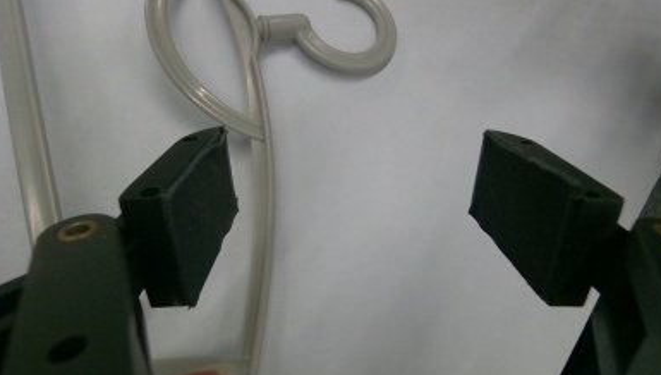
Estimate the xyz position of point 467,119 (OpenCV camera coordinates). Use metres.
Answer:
(0.080, -0.039, 0.215)

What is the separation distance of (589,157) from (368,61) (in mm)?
150

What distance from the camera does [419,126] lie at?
206 mm

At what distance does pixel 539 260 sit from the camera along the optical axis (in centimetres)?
8.1

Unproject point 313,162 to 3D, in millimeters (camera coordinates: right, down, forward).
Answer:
(-8, -12, 185)

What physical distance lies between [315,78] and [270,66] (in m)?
0.024

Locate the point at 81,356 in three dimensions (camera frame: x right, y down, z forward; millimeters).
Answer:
(-34, 23, 50)

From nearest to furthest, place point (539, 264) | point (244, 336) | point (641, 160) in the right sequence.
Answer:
point (539, 264), point (244, 336), point (641, 160)

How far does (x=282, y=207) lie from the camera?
0.573 ft

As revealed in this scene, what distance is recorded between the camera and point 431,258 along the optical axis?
0.603ft

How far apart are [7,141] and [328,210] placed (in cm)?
14.1

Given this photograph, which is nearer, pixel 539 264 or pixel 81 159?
pixel 539 264

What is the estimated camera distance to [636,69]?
0.263m

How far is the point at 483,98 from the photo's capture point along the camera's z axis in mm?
222

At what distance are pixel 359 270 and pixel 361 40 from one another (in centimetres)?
13.0

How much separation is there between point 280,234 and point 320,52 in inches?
3.89

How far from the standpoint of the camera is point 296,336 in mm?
159

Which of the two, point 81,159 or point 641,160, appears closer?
point 81,159

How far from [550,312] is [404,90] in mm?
141

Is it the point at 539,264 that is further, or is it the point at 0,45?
the point at 0,45

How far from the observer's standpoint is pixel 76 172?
0.159 meters

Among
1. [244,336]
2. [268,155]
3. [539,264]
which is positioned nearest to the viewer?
[539,264]

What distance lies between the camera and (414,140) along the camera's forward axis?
202 millimetres
